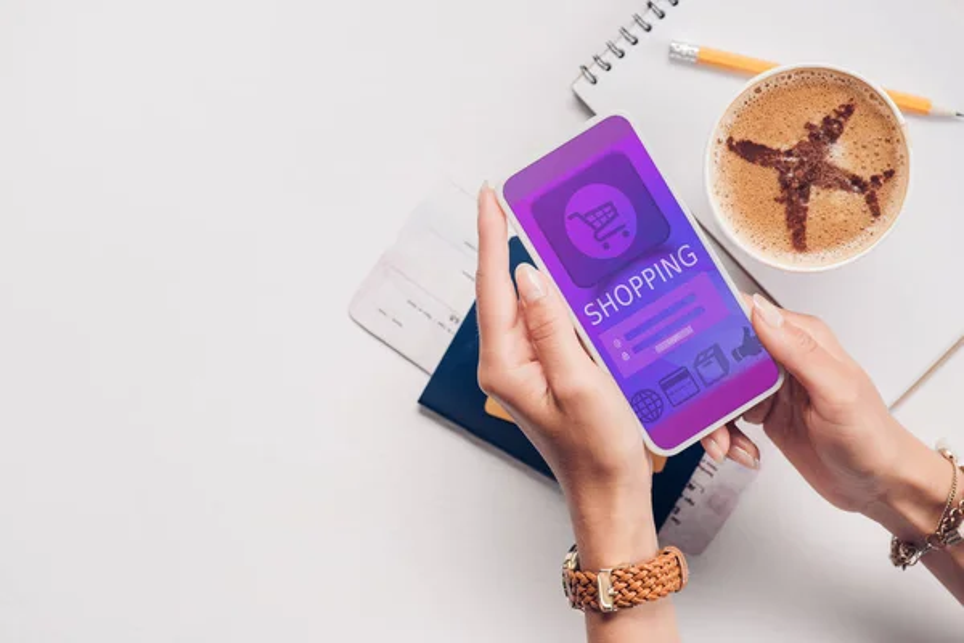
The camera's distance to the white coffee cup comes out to 565 millimetres.
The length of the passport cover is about 130 millimetres.
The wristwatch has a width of 18 millimetres.
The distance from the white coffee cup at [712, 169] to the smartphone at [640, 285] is 61 millimetres.
